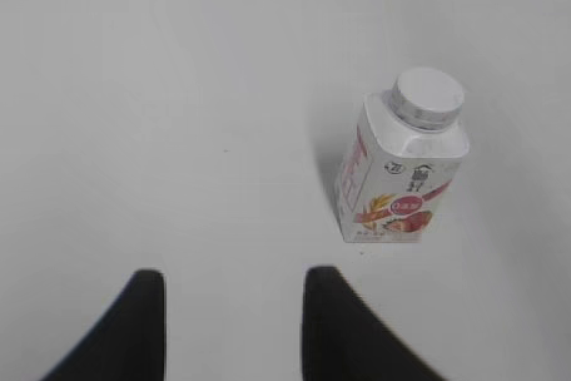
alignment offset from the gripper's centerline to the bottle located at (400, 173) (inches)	right: 3.8, down: 2.9
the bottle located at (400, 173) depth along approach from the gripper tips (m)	0.225
